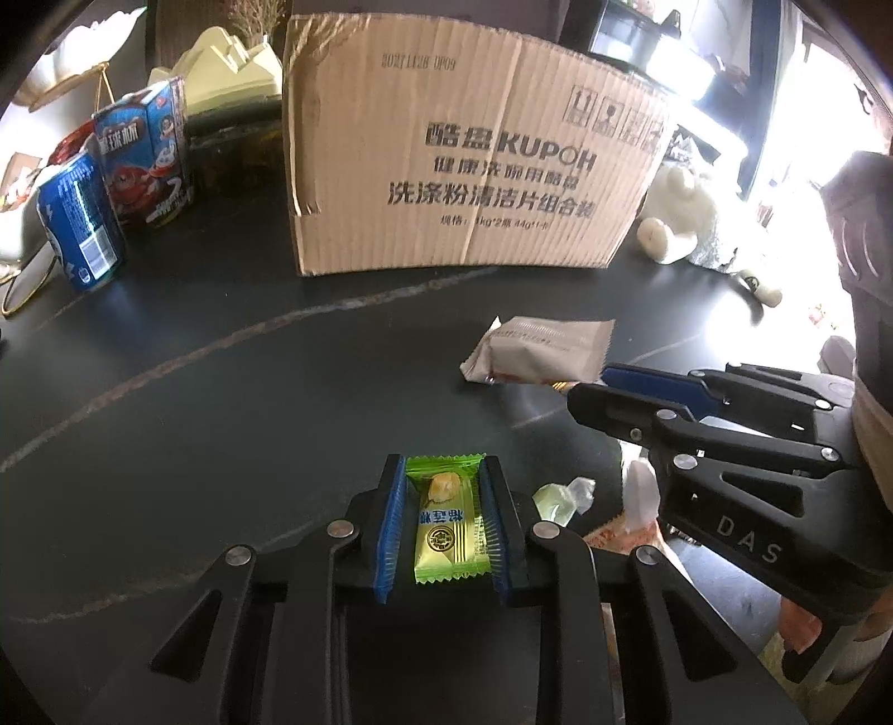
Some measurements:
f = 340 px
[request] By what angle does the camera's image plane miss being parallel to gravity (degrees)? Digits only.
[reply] 52
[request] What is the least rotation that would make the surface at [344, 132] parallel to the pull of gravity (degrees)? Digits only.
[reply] 1
